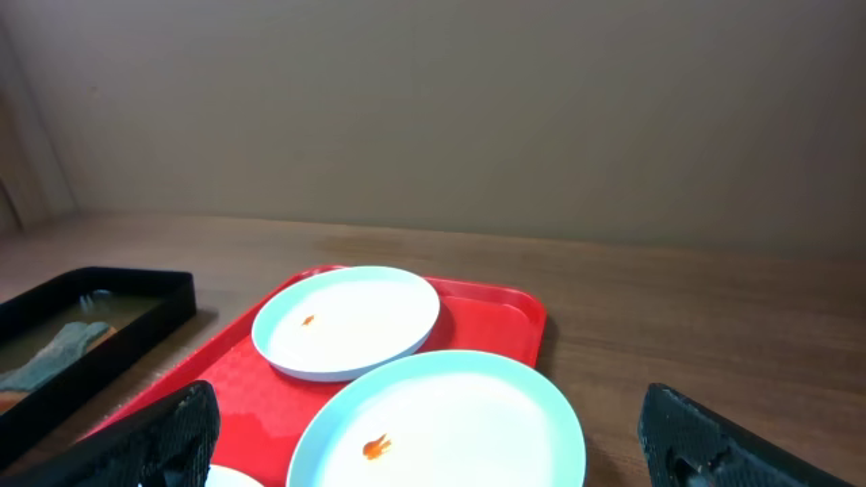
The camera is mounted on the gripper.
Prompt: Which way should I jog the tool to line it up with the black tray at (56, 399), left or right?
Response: Looks like left.

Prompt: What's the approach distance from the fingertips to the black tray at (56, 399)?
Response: About 7.4 inches along the axis.

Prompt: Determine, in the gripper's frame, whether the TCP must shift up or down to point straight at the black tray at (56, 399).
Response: It's down.

